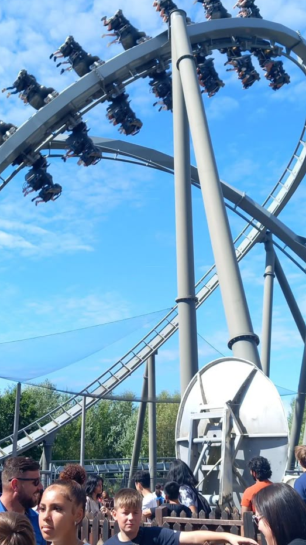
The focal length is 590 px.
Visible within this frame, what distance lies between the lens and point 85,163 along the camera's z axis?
40.1ft

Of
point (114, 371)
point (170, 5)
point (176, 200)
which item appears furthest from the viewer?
point (114, 371)

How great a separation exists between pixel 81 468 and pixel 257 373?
2.75 metres

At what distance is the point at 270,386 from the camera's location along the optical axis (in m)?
5.67

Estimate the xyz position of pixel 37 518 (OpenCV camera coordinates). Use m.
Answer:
(-0.61, 1.30, 3.18)

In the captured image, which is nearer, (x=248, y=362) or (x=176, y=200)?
(x=248, y=362)

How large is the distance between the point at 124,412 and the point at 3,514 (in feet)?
150

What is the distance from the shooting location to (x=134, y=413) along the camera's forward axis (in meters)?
48.8

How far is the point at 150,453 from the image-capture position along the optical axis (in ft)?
44.0

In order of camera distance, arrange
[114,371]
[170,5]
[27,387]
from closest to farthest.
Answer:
1. [170,5]
2. [114,371]
3. [27,387]

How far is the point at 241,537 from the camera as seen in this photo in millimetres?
2810

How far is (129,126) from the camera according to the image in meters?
12.1

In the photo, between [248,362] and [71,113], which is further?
[71,113]

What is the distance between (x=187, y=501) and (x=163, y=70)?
955cm

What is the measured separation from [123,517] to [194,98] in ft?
23.1

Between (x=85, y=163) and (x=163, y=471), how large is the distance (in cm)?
885

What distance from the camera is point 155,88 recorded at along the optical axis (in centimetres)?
1226

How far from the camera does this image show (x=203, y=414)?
612 centimetres

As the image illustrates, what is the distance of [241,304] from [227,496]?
214cm

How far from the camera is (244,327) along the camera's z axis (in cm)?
681

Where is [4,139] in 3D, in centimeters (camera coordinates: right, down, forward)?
(-298, -267, 1168)

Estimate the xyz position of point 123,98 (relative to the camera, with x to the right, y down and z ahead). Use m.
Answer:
(-0.61, -3.59, 11.99)

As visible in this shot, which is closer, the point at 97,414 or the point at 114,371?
the point at 114,371
